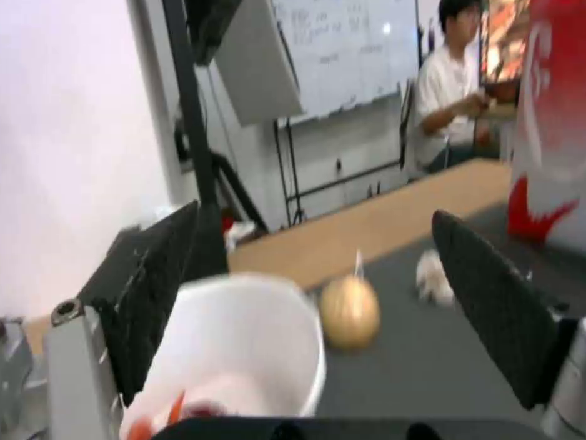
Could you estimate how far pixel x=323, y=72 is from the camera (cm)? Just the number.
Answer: 289.1
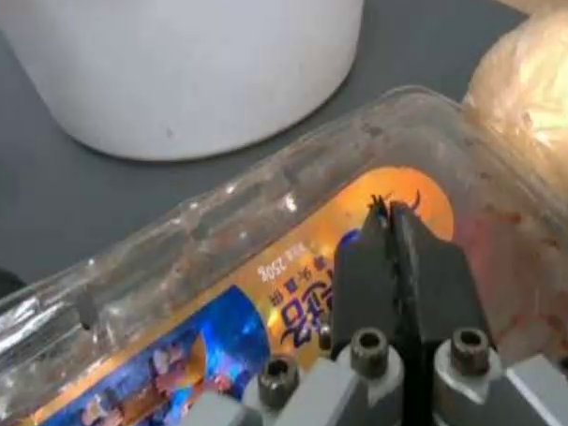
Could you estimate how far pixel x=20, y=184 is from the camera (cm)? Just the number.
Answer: 23.8
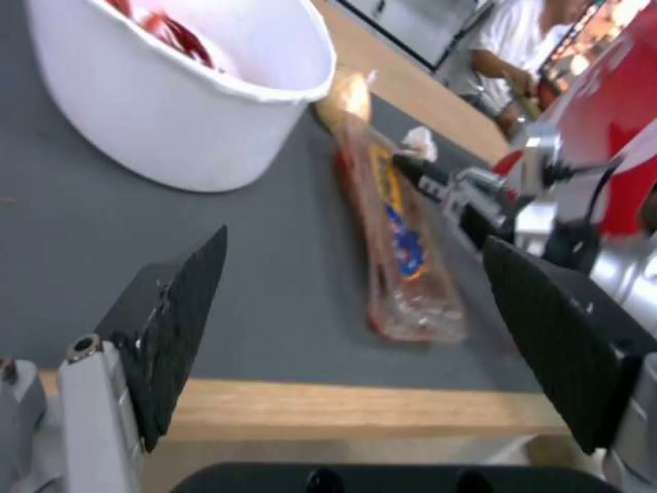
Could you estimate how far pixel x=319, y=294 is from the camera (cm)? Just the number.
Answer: 27.5
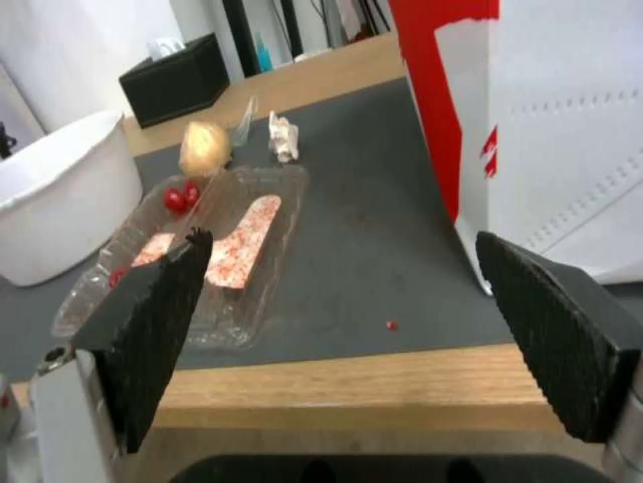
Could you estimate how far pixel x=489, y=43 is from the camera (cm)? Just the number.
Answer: 16.4
